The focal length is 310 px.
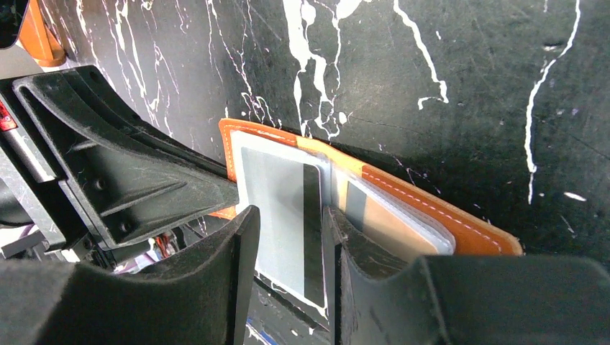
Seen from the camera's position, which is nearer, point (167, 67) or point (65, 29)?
point (167, 67)

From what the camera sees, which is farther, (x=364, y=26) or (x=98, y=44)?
(x=98, y=44)

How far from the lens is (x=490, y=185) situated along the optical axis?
9.8 centimetres

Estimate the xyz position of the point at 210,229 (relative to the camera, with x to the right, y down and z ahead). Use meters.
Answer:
(-0.089, 0.051, 0.292)

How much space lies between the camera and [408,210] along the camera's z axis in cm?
11.9

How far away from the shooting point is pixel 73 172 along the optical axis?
16.0cm

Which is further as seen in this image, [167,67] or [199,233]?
[199,233]

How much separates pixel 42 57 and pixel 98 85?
34.2 cm

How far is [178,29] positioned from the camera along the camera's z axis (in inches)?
7.75

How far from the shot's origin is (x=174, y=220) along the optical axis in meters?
0.19

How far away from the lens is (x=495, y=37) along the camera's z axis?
8.3 centimetres

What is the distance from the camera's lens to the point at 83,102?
0.17 m

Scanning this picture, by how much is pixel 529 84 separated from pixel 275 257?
14.8 cm

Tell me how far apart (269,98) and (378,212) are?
7.9 centimetres

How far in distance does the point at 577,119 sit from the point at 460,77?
0.03m

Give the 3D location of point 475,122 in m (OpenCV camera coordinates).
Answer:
(0.052, -0.016, 0.095)

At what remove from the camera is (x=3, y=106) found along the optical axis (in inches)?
5.62

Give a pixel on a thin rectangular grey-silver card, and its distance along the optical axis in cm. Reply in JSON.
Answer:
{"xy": [278, 180], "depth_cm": 16.0}
